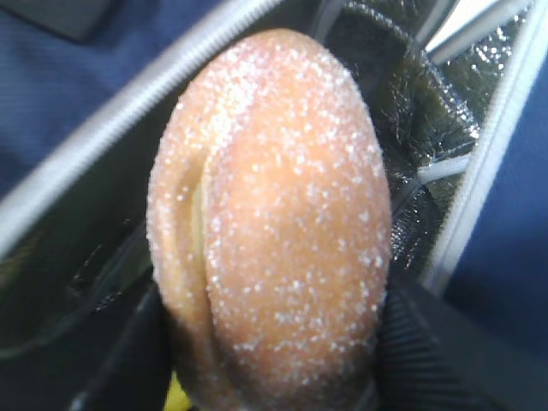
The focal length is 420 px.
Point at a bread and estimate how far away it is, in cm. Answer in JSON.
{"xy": [274, 214], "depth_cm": 7.5}
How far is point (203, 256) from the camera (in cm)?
8.6
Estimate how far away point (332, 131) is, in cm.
7.9
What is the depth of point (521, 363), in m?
0.07
